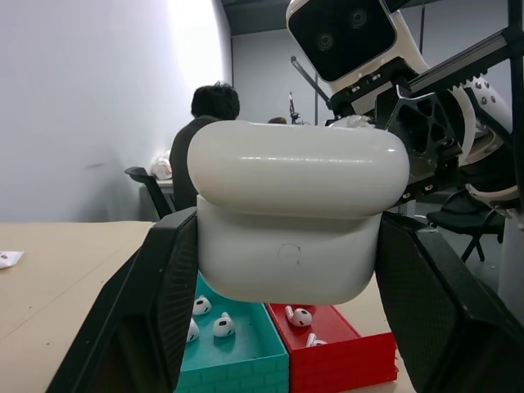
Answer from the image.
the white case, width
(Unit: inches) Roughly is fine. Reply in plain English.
The physical width of the white case comes out to 2 inches.
